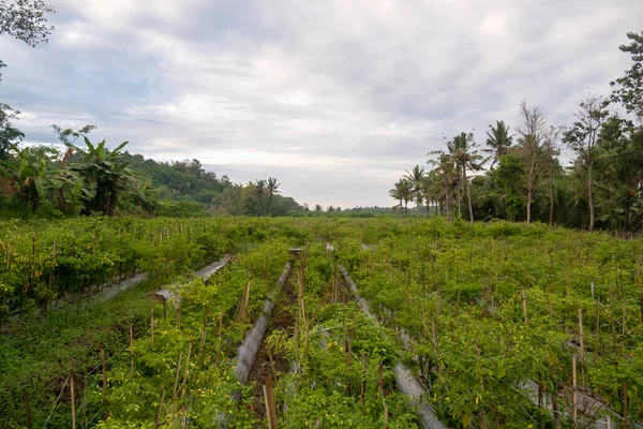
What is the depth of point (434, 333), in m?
3.06
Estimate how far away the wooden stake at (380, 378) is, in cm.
257.6
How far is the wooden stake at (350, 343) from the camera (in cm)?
289.8
